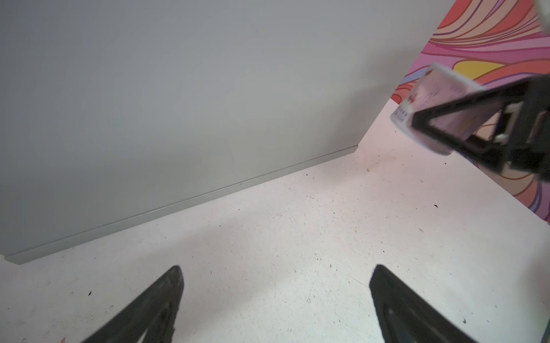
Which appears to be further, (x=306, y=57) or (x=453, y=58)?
(x=453, y=58)

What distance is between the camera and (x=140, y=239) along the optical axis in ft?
0.823

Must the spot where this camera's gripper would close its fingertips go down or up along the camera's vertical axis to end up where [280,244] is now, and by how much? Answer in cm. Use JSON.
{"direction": "down", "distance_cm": 5.3}

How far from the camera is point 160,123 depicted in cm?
17.1

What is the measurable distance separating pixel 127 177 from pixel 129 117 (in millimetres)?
72

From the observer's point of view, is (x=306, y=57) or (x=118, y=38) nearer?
(x=118, y=38)

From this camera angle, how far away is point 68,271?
0.716ft

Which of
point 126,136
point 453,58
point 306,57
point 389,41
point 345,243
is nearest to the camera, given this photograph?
point 126,136

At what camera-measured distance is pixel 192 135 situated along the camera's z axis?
198 mm

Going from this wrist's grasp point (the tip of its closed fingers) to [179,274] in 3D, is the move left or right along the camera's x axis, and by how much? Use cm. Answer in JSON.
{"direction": "left", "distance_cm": 4.6}

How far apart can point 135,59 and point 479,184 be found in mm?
671

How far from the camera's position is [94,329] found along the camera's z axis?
0.196 metres

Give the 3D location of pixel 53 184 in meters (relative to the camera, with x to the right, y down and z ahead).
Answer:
(-0.195, 0.013, 0.168)

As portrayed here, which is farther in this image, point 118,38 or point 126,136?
point 126,136

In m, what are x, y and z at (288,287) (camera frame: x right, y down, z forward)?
(0.015, 0.146, 0.252)

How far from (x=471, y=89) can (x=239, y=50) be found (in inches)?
8.30

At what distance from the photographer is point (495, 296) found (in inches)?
11.78

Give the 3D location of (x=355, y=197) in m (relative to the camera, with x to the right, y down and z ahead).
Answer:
(0.148, 0.051, 0.362)

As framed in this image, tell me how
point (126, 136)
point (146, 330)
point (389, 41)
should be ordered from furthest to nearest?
1. point (389, 41)
2. point (126, 136)
3. point (146, 330)

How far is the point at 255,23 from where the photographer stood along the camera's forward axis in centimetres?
14.8

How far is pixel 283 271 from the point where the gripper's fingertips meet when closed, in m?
0.186

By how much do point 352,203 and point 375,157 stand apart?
150 millimetres

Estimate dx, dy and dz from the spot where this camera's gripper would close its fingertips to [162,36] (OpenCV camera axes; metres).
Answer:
(-0.076, -0.134, 0.034)

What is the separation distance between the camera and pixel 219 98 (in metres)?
0.181

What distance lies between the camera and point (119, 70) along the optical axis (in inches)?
5.14

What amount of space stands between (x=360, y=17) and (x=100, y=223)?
0.356 metres

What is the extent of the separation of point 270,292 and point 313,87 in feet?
0.802
